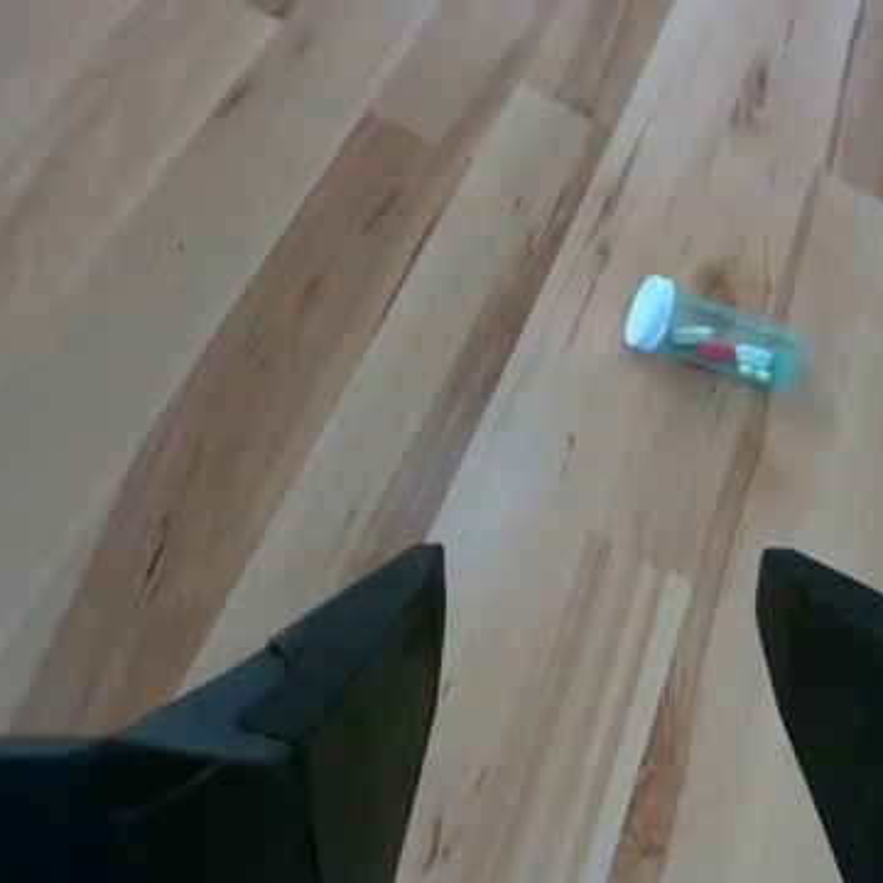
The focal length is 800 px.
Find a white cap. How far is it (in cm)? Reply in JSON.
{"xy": [651, 310], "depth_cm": 28.0}
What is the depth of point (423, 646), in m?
0.090
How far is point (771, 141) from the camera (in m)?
0.353
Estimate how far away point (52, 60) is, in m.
0.266
